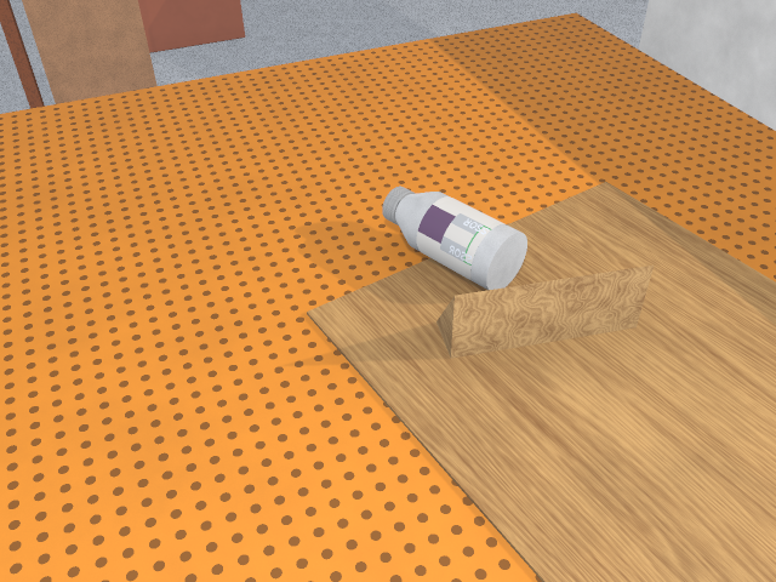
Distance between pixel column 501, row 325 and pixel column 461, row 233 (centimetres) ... 8.4 centimeters
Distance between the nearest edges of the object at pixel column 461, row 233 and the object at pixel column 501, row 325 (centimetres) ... 1.7 centimeters
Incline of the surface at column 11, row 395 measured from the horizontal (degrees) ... 0°
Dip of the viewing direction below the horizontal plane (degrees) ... 41°
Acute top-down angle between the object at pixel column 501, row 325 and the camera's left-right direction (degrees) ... 12°
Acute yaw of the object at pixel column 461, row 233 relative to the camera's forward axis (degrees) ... 45°
